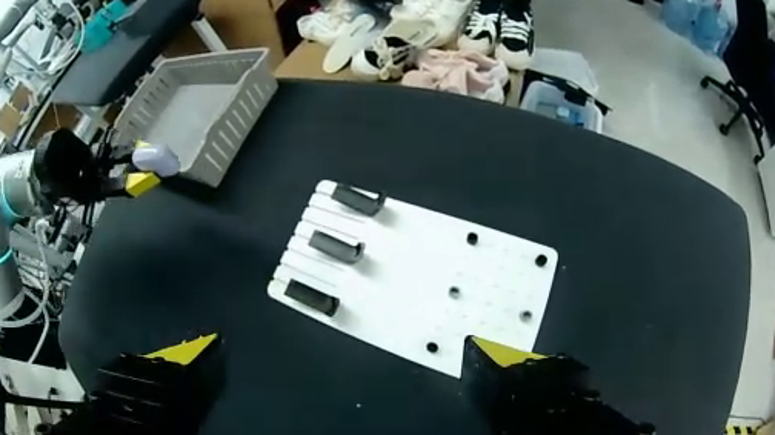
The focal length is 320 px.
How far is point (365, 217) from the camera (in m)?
0.376
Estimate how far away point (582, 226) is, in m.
0.302
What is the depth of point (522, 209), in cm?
33.3
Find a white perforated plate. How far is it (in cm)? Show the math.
Location: (402, 305)
Opposite edges: (390, 351), (433, 211)
Size in pixels = sqrt((433 - 390)^2 + (351 - 211)^2) = 146 px
True size: about 15.9 cm
Distance from the camera = focal length * true size / size in pixels = 320 * 15.9 / 146 = 34.8 cm
